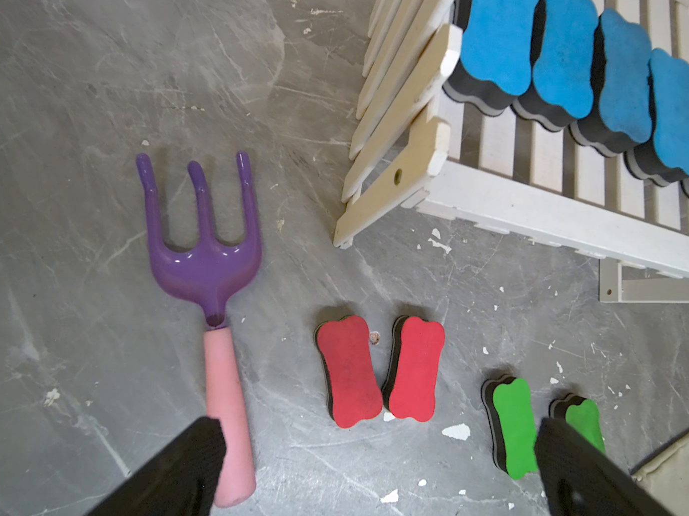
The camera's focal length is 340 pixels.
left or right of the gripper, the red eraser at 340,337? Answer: left
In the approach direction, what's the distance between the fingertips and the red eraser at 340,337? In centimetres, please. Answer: 12.9 centimetres
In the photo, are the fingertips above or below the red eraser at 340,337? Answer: below
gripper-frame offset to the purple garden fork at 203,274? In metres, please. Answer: left: 0.119 metres, down: 0.033 metres and forward: 0.138 metres
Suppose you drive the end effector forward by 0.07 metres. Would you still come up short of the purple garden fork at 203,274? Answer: yes
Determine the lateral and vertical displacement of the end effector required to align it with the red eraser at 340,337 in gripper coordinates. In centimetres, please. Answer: left: 2.5 centimetres and down: 7.7 centimetres
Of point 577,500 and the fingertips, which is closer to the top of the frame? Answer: the fingertips
